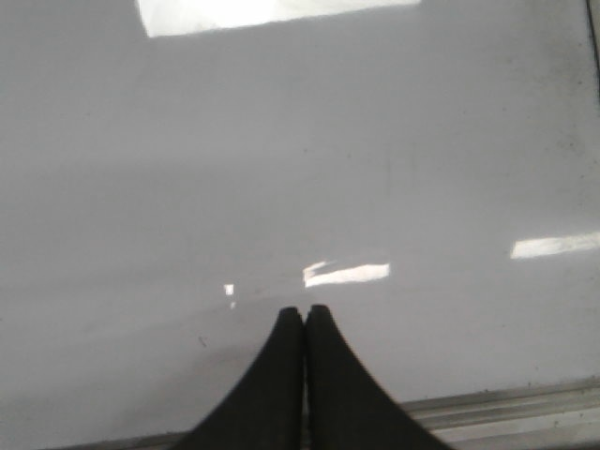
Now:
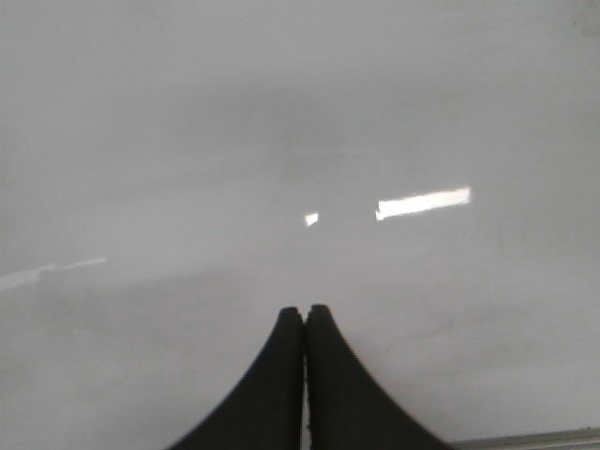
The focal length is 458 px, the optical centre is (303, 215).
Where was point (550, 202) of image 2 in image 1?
[443, 136]
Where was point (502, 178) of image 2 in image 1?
[394, 108]
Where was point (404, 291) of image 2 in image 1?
[285, 229]
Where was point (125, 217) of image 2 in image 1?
out of view
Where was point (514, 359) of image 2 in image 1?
[404, 313]
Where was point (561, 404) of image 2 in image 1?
[455, 367]
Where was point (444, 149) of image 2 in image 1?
[335, 72]
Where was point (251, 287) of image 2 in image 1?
[98, 218]
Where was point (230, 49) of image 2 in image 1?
out of view
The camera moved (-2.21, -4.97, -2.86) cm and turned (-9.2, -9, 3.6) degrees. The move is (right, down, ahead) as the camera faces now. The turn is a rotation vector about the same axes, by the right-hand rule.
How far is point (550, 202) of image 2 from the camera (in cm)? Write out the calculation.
Match in image 1: (443, 136)
Lens distortion: small
Corrected for the turn = (443, 136) rotated by (9.2, 9, -3.6) degrees = (527, 37)
Parallax in y = 37 - 202 = -165 px
Pixels from centre = 37 - 215 = -178 px
Depth = (focal length · move down - pixels from centre · move ahead) / parallax = (458 · (-4.97) - (-178) · (-2.86)) / (-165) = (-2276.26 - 509.08) / (-165) = -2785.34 / (-165) = 16.9 cm
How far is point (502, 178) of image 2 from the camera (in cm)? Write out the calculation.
Match in image 1: (394, 108)
Lens distortion: small
Corrected for the turn = (394, 108) rotated by (9.2, 9, -3.6) degrees = (469, 11)
Parallax in y = 11 - 178 = -167 px
Pixels from centre = 11 - 215 = -204 px
Depth = (focal length · move down - pixels from centre · move ahead) / parallax = (458 · (-4.97) - (-204) · (-2.86)) / (-167) = (-2276.26 - 583.44) / (-167) = -2859.7 / (-167) = 17.1 cm
